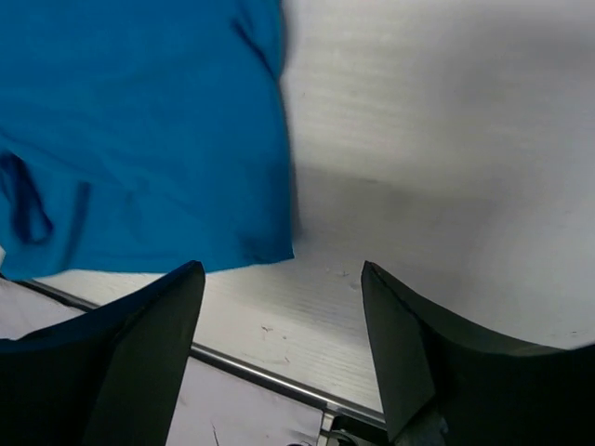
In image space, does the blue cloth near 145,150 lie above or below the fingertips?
Above.
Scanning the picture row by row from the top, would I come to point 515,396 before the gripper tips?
No.
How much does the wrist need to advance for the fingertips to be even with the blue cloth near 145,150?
About 0.054 metres.
